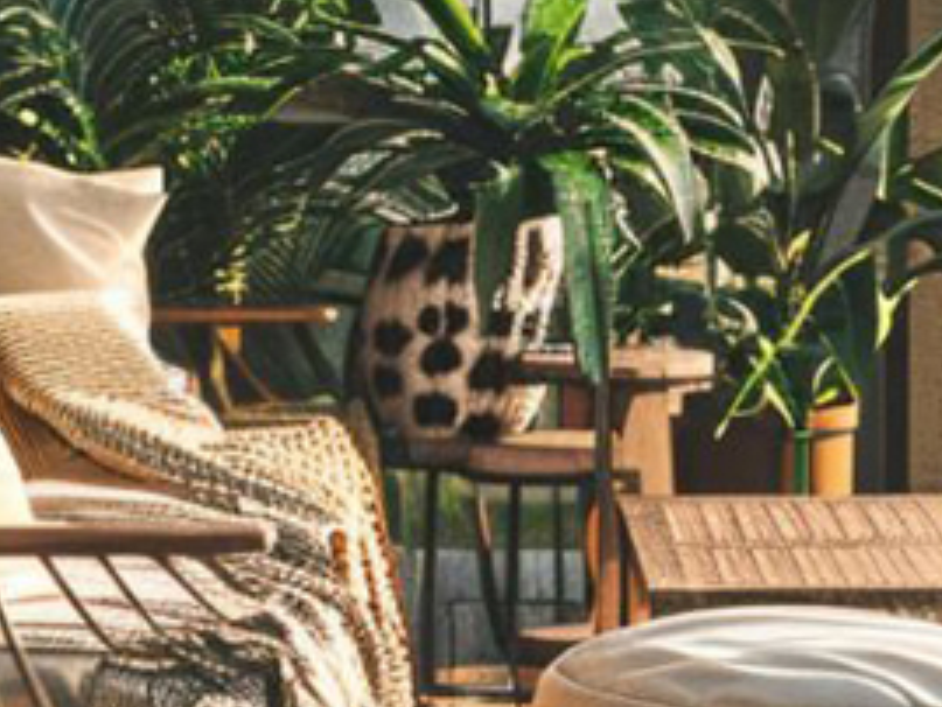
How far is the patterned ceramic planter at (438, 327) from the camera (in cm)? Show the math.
Edge pixels: (441, 221), (441, 455)
Actual size ≈ 33.4 cm
Apparent size = 455 − 221 = 234 px
Focal length ≈ 3310 px
Distance = focal length × actual size ÷ apparent size = 3310 × 33.4 ÷ 234 = 472.5 cm
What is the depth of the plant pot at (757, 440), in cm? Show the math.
Edge pixels: (675, 443), (857, 452)
Actual size ≈ 28.2 cm
Apparent size = √((857 − 675)² + (452 − 443)²) = 182 px
Distance = focal length × actual size ÷ apparent size = 3310 × 28.2 ÷ 182 = 512.9 cm
